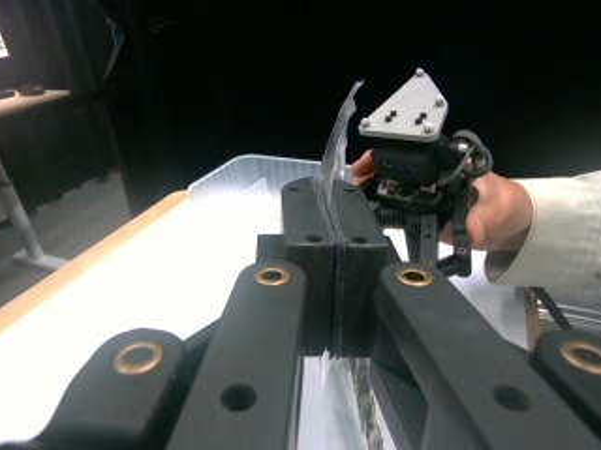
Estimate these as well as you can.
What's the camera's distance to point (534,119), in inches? The image puts point (534,119) at a depth of 30.2 in.
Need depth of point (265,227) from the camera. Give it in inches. The estimated depth of point (265,227) from the camera is 21.9 in.
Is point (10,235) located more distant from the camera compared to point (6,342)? yes
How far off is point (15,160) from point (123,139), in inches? A string stretched from point (123,139) to point (15,160) would measure 39.0 in.
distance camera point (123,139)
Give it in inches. Point (123,139) lies at roughly 57.6 in from the camera.
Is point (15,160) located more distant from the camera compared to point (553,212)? yes
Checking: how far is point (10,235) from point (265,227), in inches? The distance of point (10,235) from point (265,227) is about 80.4 in.
